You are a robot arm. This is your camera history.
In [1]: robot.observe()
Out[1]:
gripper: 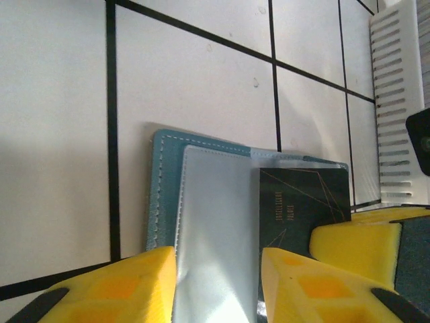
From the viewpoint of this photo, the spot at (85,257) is 3.5 in away.
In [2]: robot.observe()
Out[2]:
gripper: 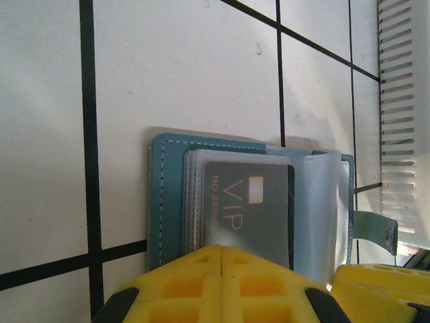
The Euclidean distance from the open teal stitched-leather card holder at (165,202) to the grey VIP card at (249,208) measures 1.4 in.
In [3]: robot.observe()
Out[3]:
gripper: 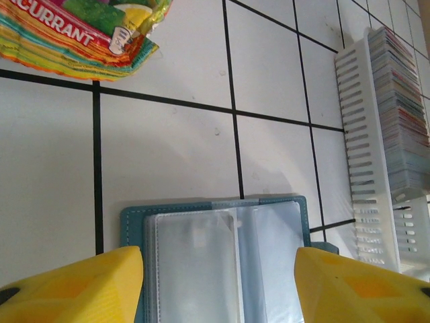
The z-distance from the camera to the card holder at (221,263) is 6.4 in.
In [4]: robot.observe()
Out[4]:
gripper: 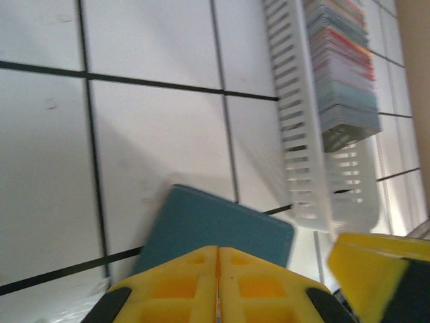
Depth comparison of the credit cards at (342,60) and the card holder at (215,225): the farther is the credit cards.
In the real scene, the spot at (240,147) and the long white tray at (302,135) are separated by 2.2 in, point to point.
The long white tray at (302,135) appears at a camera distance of 8.8 in.
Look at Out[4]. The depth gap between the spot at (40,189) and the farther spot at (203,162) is 2.4 in.
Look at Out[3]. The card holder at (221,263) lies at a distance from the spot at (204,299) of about 0.9 in.
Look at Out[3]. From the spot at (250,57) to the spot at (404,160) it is 6.9 in.
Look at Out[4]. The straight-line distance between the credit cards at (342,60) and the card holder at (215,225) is 6.8 in.
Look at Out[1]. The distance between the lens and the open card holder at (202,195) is 4.7 in.
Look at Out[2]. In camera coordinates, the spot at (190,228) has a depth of 3.6 in.
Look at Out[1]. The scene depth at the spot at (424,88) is 9.1 in.
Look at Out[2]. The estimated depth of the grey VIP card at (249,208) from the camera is 4.2 in.
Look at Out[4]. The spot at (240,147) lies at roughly 8.3 in from the camera.
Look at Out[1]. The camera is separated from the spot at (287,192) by 5.5 in.
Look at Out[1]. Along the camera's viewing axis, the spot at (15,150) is 3.1 in out.
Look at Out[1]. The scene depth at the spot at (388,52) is 10.1 in.
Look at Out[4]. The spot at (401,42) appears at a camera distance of 21.0 in.
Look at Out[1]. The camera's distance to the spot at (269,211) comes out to 5.4 in.
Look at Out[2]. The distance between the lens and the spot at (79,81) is 3.0 in.
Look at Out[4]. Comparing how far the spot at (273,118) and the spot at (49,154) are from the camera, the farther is the spot at (273,118).
